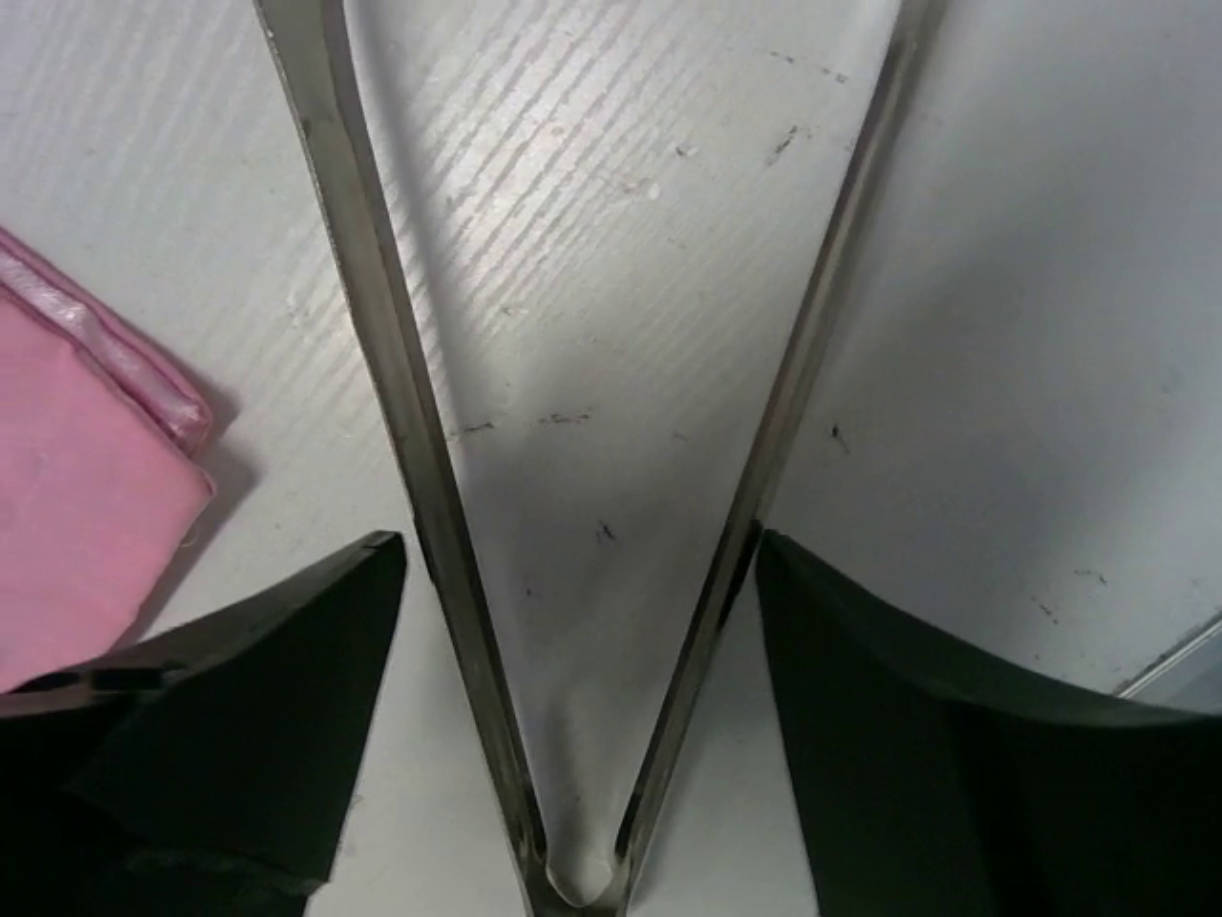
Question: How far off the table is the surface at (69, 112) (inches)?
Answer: 0

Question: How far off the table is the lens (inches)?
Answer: 6

